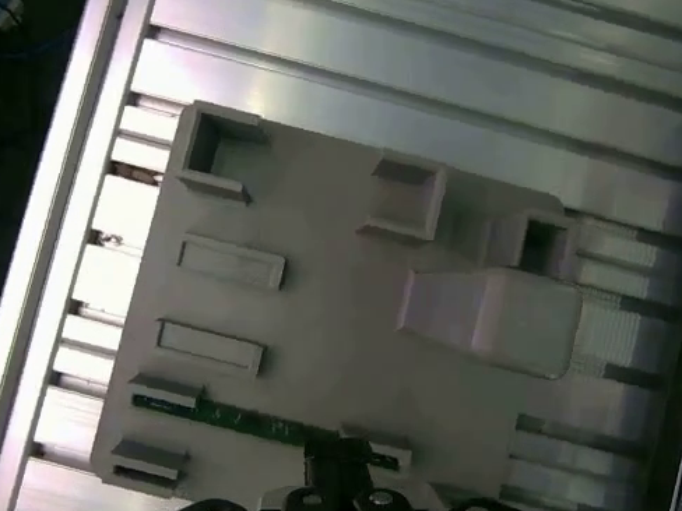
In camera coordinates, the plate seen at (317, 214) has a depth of 29.9 centimetres.
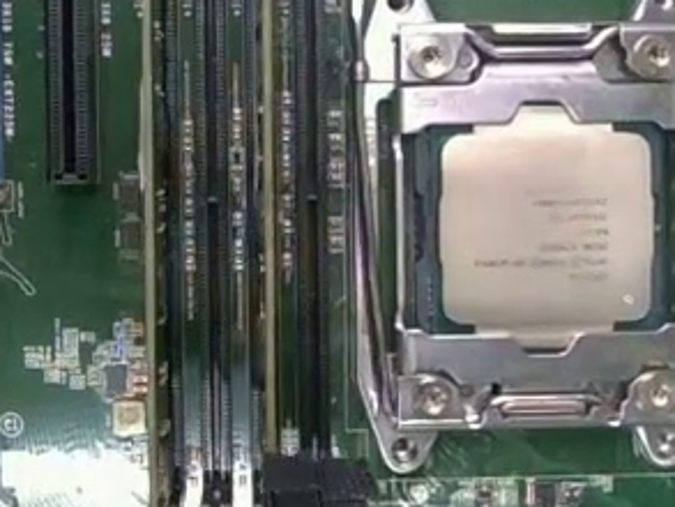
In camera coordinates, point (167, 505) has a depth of 18.1 centimetres.
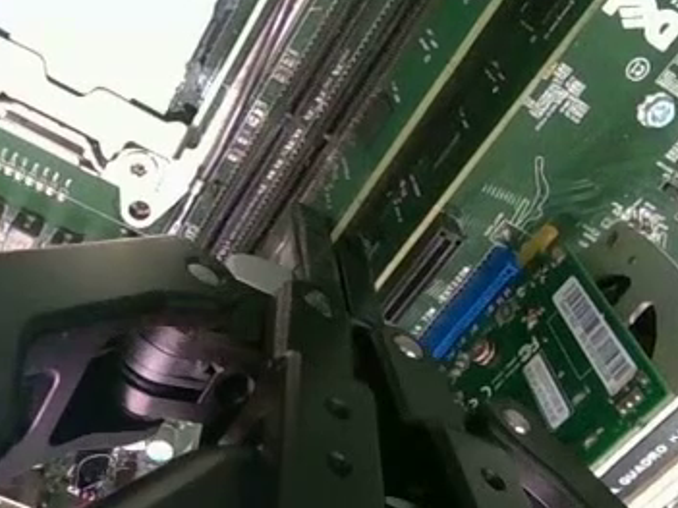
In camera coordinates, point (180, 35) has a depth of 16.2 centimetres.
